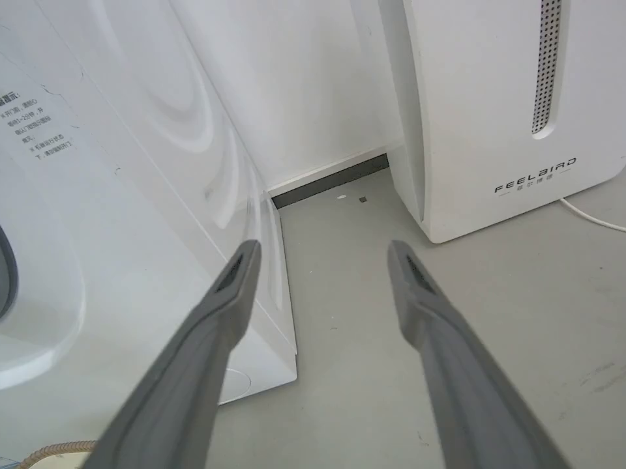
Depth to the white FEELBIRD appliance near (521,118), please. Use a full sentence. Relative to the camera, the white FEELBIRD appliance near (521,118) sits at a depth of 0.448 metres.
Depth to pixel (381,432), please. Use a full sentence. Relative to the camera, pixel (381,432) sits at a depth of 0.434 metres.
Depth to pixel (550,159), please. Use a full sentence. Relative to the camera, pixel (550,159) sits at a depth of 0.508 metres.
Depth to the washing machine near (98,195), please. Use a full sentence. Relative to the camera, the washing machine near (98,195) sits at a depth of 0.259 metres.
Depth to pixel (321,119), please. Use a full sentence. Relative to the camera, pixel (321,119) sits at a depth of 0.771 metres.
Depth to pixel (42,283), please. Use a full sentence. Relative to the camera, pixel (42,283) sits at a depth of 0.331 metres.
